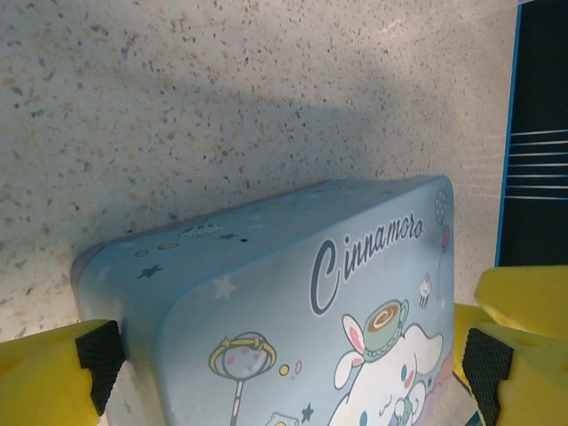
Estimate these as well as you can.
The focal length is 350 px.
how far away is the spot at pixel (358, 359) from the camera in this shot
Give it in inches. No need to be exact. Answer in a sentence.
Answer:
Along the camera's viewing axis, the spot at pixel (358, 359) is 5 inches out.
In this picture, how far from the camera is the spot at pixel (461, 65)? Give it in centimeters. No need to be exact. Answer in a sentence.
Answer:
The depth of the spot at pixel (461, 65) is 39 centimeters.
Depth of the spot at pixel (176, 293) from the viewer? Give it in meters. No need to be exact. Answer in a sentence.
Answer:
The spot at pixel (176, 293) appears at a camera distance of 0.08 meters.
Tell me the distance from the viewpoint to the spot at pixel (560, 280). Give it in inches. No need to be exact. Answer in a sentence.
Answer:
In camera coordinates, the spot at pixel (560, 280) has a depth of 5 inches.
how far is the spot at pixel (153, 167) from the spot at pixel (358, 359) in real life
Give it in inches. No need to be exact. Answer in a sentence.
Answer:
The direct distance between the spot at pixel (358, 359) and the spot at pixel (153, 167) works out to 4 inches.
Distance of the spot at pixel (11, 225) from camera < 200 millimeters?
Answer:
Yep
